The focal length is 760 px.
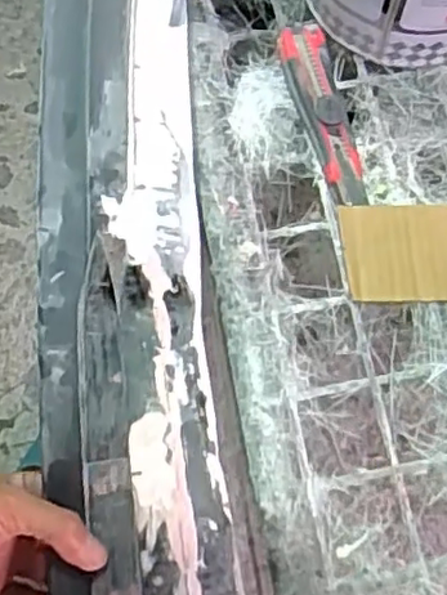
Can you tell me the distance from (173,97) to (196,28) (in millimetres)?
98

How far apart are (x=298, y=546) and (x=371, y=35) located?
34.9 centimetres

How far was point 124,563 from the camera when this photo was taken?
44.0cm

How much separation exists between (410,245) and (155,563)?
25.5 cm

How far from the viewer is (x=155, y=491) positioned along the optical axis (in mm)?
446

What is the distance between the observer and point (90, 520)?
0.446m

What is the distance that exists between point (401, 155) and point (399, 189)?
0.094 feet

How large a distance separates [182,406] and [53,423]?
0.076 metres

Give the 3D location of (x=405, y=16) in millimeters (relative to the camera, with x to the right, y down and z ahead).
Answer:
(126, -195, 500)

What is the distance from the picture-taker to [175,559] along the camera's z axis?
442 millimetres

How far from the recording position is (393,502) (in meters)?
0.489

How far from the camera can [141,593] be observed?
1.434ft

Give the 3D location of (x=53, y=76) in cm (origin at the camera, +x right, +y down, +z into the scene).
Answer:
(-12.1, -15.7, 51.9)

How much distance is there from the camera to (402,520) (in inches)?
19.12

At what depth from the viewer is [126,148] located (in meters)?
0.483

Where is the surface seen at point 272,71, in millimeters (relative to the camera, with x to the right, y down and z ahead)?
(38, -175, 564)

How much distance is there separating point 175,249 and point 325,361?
0.435 ft

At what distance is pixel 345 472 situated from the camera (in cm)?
49.4
